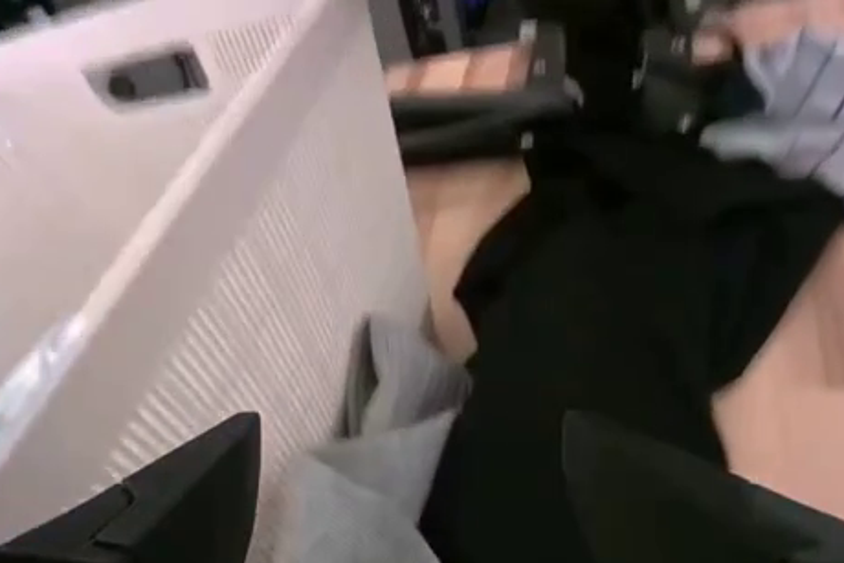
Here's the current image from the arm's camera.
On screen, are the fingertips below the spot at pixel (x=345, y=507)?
nope

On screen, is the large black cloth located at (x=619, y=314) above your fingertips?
yep

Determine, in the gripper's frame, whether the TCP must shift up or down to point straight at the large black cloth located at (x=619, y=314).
down

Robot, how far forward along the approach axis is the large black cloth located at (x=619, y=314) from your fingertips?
18.0 centimeters

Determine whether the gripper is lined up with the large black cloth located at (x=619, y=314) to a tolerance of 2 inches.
nope

